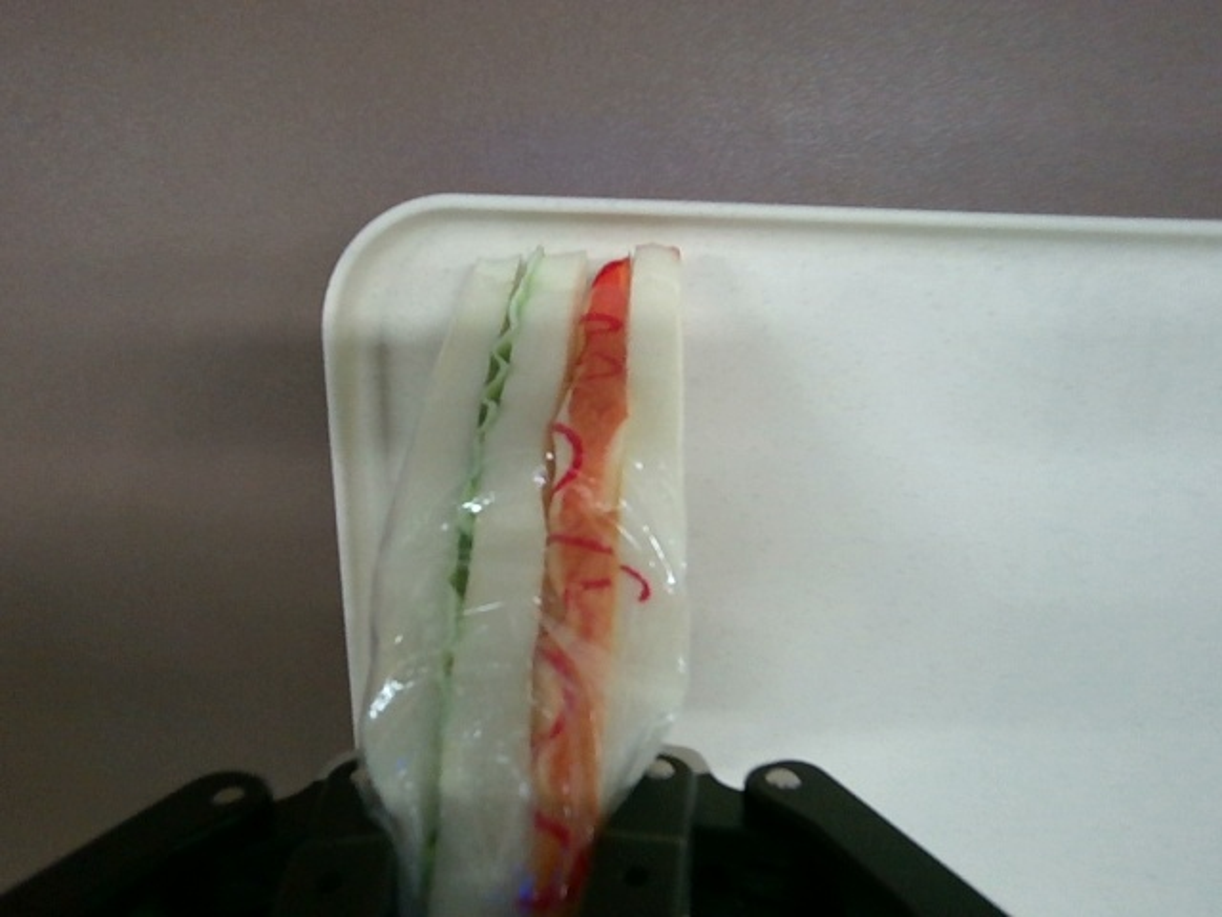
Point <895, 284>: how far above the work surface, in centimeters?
Approximately 0.0 cm
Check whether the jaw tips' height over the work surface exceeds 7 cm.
No
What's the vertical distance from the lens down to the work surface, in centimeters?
Approximately 19.8 cm
